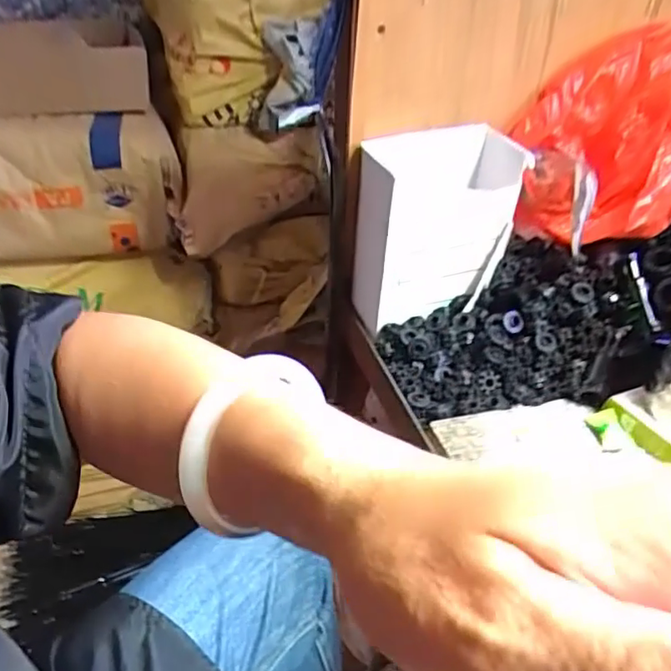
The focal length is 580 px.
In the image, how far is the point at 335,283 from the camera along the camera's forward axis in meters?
0.623

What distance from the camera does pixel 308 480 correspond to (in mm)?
149

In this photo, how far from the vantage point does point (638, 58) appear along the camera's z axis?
1.972 ft

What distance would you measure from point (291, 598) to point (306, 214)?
737mm

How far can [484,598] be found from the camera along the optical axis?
9.7cm

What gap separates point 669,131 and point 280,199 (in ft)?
1.820

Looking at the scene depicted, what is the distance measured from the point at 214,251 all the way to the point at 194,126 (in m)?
0.202

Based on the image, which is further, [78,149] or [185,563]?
[78,149]

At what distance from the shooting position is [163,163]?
3.011ft

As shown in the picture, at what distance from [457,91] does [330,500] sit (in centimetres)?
53.1

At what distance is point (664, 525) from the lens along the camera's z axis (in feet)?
0.316

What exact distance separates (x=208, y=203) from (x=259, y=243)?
14.3cm

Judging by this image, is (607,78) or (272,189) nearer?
(607,78)

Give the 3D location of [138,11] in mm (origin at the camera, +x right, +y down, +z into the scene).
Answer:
(-419, -636, 1306)

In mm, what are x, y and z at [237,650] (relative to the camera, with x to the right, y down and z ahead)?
(-80, 259, 427)

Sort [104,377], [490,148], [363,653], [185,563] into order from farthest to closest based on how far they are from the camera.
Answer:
[363,653]
[490,148]
[185,563]
[104,377]

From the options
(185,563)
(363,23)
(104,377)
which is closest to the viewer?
(104,377)

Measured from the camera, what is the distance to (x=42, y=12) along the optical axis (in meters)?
1.279

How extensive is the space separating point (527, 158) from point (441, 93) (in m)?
0.106

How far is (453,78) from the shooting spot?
58.9 centimetres

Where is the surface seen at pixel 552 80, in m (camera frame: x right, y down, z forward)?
(0.177, -0.207, 0.598)

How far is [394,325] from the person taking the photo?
578 millimetres
